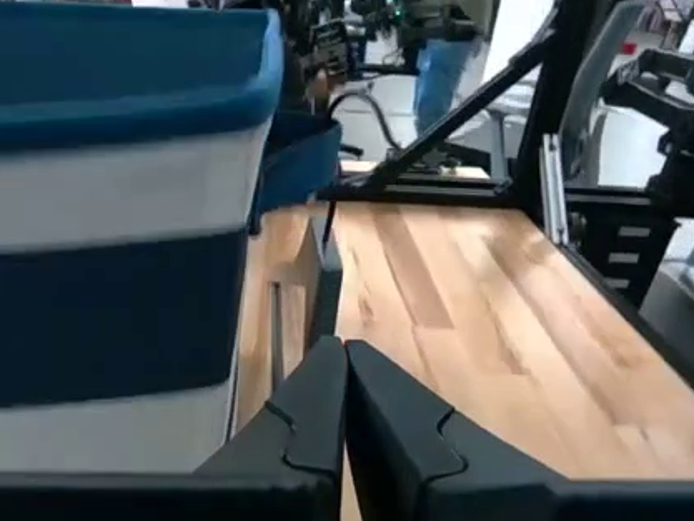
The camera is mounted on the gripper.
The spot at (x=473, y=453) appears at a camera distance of 6 cm.
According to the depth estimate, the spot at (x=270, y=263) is 59 cm from the camera.
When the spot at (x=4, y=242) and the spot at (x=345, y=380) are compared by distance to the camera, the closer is the spot at (x=345, y=380).
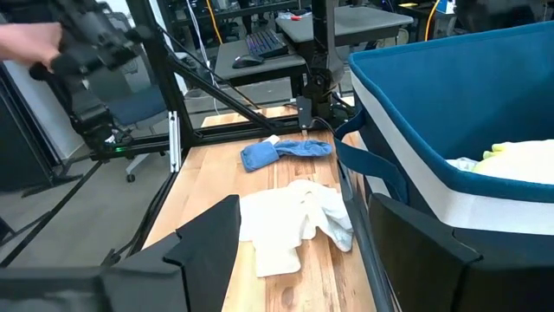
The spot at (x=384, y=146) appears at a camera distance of 25 cm.
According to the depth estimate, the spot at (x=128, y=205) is 230 cm from the camera.
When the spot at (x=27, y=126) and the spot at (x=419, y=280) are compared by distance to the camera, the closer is the spot at (x=419, y=280).
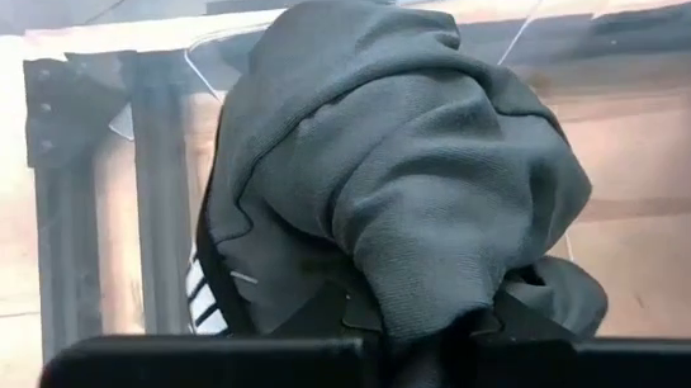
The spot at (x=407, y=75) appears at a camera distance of 10 cm.
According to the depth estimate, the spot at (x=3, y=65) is 25 cm from the camera.
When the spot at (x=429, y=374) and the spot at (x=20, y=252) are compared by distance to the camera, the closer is the spot at (x=429, y=374).
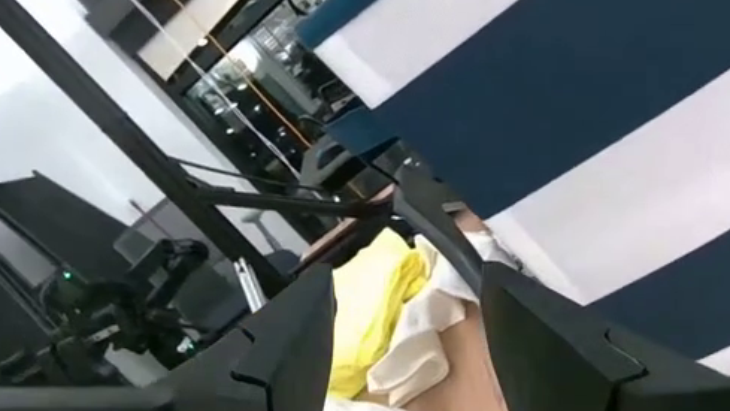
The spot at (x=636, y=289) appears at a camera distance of 22 cm.
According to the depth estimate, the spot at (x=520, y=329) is 8 cm from the camera.
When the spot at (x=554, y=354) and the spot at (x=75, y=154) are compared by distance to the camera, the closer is the spot at (x=554, y=354).
